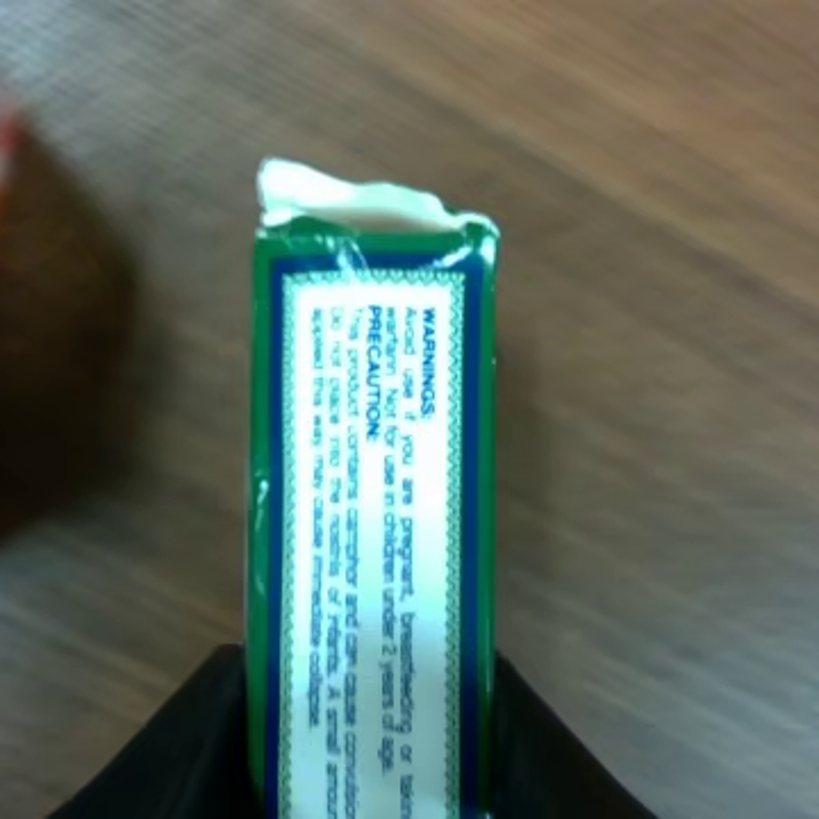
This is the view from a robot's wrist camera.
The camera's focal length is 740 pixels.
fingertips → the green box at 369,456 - 4.0 centimetres
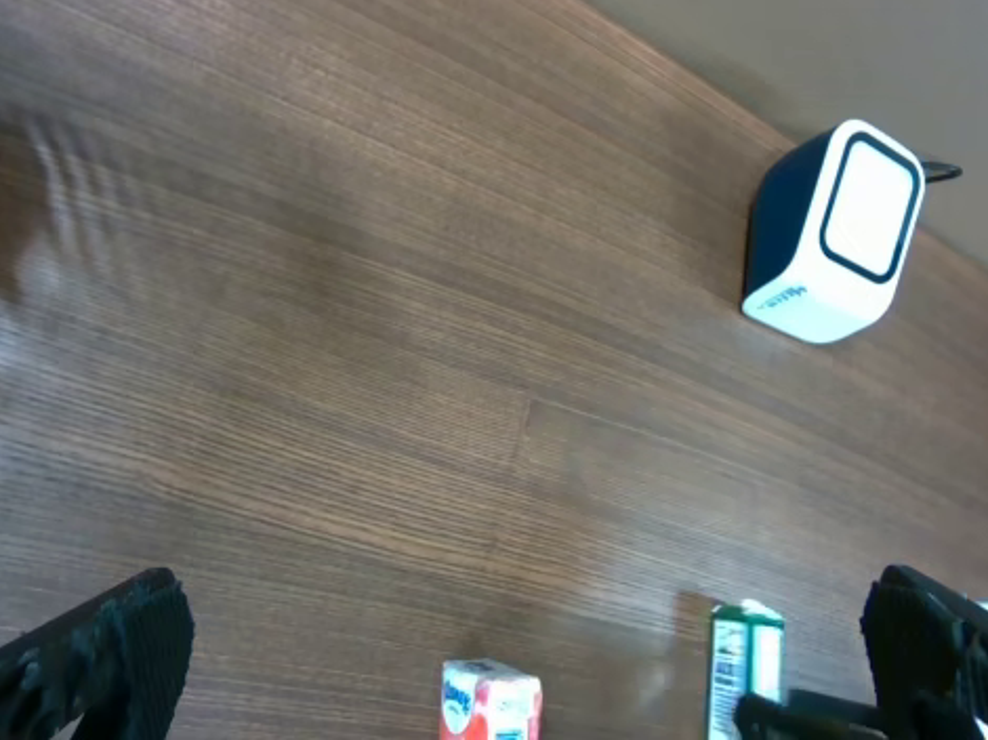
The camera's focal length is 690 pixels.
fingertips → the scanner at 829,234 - 38.9 centimetres
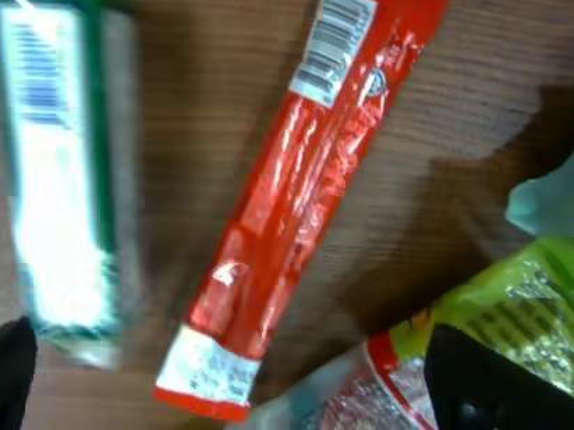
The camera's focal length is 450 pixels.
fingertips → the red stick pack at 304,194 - 5.5 centimetres
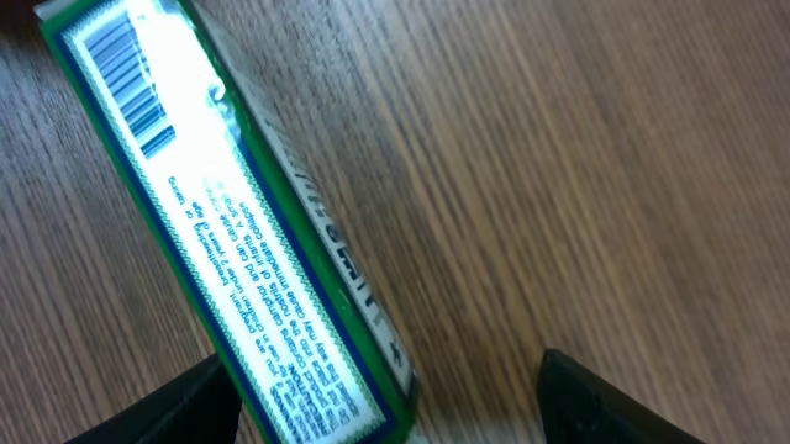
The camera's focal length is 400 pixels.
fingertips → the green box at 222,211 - 5.4 centimetres
